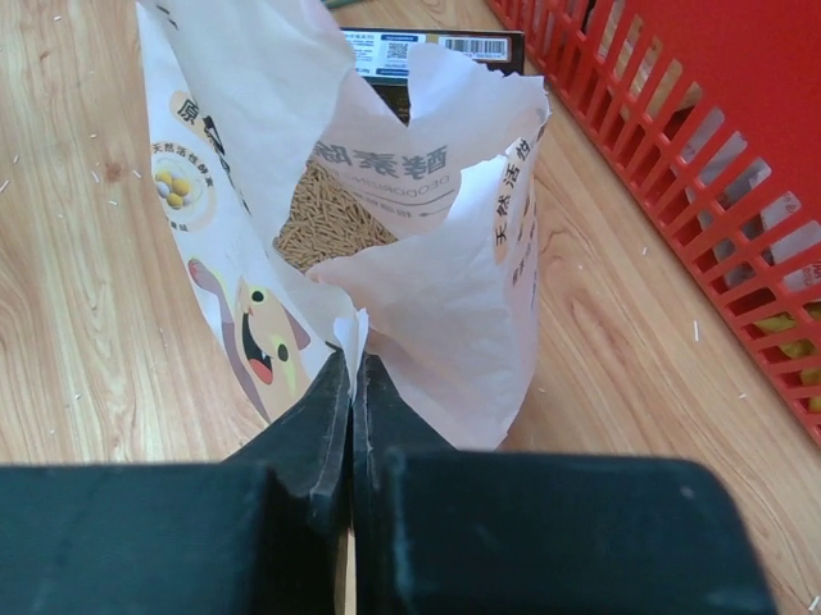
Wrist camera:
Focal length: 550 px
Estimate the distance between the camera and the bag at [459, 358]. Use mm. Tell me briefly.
Depth: 150 millimetres.

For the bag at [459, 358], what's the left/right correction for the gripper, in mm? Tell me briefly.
Estimate: 36 millimetres right.

